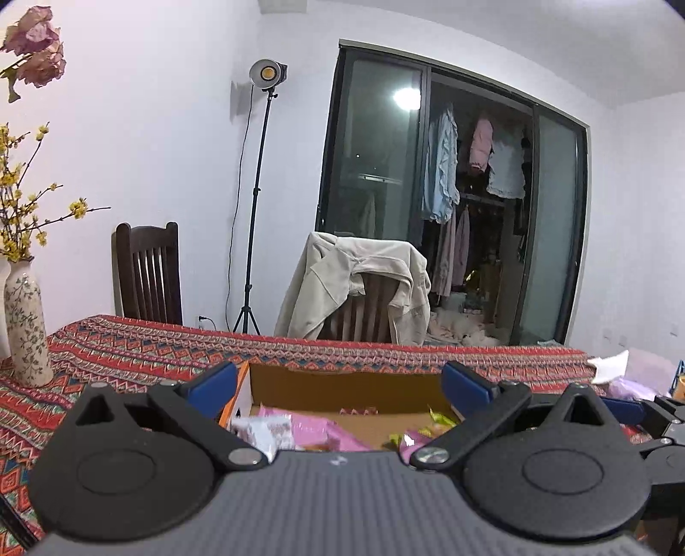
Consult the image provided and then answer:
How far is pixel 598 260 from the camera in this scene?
218.1 centimetres

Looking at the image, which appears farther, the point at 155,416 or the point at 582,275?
the point at 582,275

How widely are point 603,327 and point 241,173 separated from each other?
10.832 feet

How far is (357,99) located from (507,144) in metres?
1.732

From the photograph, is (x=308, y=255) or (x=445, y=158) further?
(x=445, y=158)

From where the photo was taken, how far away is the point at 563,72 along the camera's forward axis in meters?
1.870

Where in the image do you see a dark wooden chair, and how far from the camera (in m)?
(147, 273), 0.896 m

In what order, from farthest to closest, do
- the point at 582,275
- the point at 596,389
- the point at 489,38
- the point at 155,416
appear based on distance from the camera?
the point at 582,275 > the point at 489,38 > the point at 596,389 > the point at 155,416

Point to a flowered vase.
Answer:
[25,325]

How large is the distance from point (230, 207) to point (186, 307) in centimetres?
66.1

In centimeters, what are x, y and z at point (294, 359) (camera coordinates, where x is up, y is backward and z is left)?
(-14.5, -60.5, 8.7)

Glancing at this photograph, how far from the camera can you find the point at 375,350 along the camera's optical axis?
2.258ft

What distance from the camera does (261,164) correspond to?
5.756 ft

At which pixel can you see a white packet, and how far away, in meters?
[257, 432], 0.267 meters

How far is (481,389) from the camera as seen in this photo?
3.92 inches

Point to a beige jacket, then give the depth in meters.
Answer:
(355, 286), 1.254 meters

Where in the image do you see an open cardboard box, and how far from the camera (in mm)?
[343, 382], 429 mm

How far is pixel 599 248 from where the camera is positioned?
216.6 centimetres

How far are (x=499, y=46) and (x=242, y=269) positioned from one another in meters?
2.633

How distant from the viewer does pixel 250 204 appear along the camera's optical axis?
175.5 centimetres

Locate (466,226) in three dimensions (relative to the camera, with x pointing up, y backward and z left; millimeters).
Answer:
(623, -3192, -1348)

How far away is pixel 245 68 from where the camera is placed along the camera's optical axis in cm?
160.1

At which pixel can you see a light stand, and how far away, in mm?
(253, 214), 1766 mm
